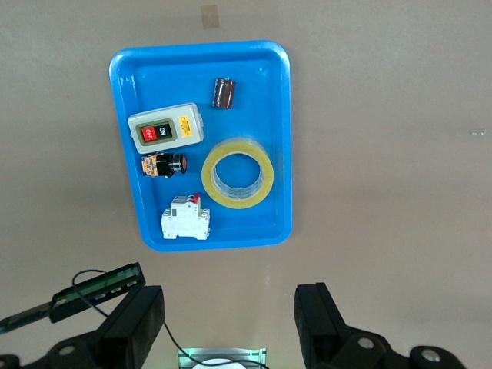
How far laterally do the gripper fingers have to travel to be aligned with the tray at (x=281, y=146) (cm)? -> It's 6.3 cm right.
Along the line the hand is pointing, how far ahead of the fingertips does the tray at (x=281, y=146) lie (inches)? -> Around 12.6 in to go.
